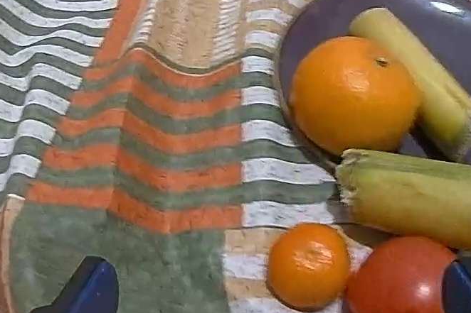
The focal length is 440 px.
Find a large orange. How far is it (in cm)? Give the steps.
Position in the image: (353, 96)
Edge pixels: (299, 63), (405, 133)
Span in pixels = √((405 - 299)² + (133 - 63)²) = 127 px
Physical span ≈ 6.4 cm
Depth = focal length × physical span / span in pixels = 440 × 6.4 / 127 = 22.2 cm
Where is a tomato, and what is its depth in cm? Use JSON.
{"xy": [396, 287], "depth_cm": 15.6}
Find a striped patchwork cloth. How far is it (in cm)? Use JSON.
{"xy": [88, 102], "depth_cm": 23.5}
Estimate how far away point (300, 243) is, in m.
0.179
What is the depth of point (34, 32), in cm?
28.1
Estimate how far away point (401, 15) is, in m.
0.306
